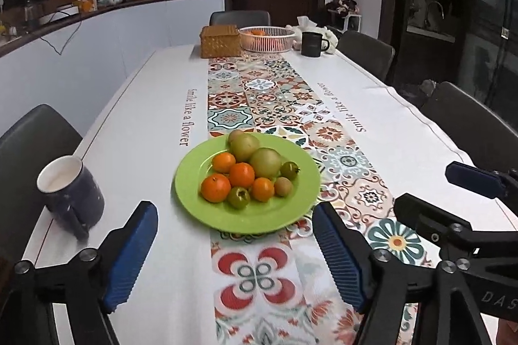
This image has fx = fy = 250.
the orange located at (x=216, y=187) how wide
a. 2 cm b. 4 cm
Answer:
b. 4 cm
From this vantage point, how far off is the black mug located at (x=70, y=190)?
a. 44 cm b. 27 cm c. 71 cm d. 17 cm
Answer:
b. 27 cm
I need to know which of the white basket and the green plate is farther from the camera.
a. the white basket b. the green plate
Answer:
a. the white basket
